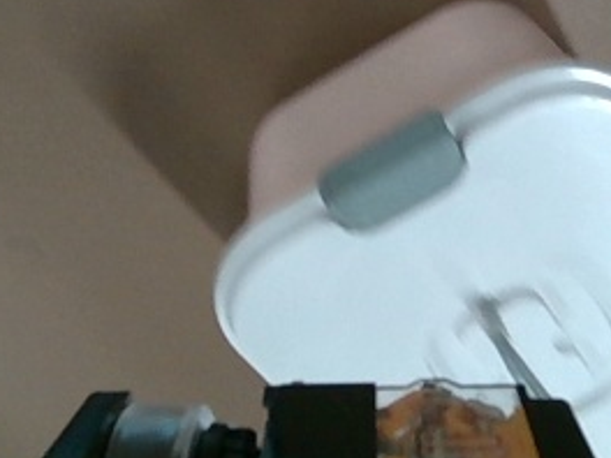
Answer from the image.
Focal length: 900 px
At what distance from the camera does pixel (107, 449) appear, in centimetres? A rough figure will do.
About 14 centimetres.
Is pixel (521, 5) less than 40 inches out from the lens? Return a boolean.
True
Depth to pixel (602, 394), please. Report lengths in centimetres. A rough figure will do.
About 52 centimetres.
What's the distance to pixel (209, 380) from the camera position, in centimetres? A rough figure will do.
About 69 centimetres.
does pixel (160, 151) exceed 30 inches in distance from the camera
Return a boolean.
False
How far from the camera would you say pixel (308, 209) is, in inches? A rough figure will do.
About 16 inches.
